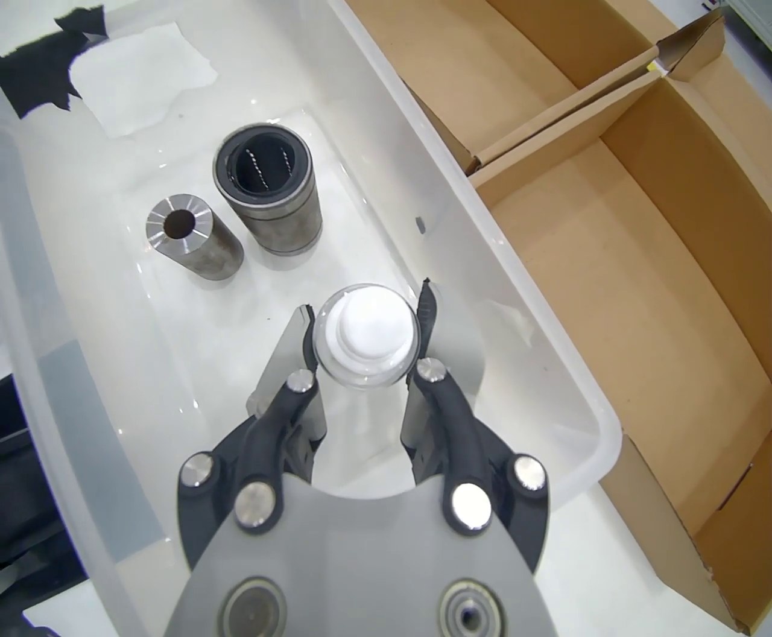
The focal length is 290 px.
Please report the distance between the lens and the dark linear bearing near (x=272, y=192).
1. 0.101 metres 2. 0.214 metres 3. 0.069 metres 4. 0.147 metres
4. 0.147 metres
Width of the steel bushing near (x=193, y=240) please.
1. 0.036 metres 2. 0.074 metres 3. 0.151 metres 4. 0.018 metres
1. 0.036 metres
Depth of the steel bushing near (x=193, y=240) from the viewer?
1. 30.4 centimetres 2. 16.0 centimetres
2. 16.0 centimetres
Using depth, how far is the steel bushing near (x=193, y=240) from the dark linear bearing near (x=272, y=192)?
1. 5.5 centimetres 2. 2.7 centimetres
1. 5.5 centimetres
